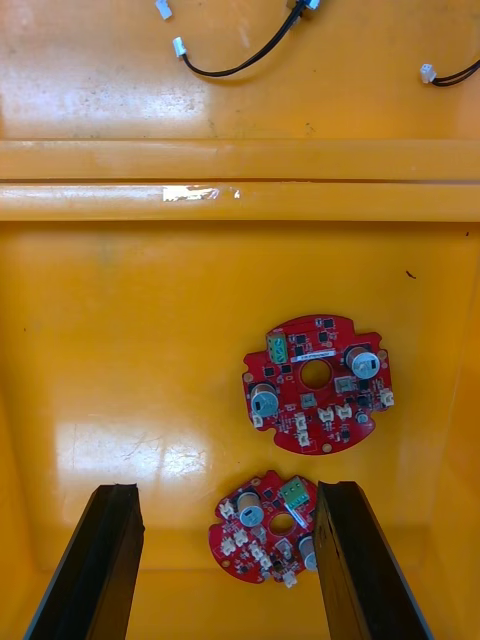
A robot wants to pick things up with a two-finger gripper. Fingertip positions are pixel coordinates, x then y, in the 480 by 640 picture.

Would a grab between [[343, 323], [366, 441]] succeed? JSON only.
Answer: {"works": true}

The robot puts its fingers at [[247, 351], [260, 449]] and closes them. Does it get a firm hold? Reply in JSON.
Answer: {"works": true}

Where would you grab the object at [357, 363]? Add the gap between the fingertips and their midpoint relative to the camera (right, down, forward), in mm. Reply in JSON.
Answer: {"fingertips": [[275, 326], [283, 452]], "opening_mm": 90, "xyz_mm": [31, 53, 251]}

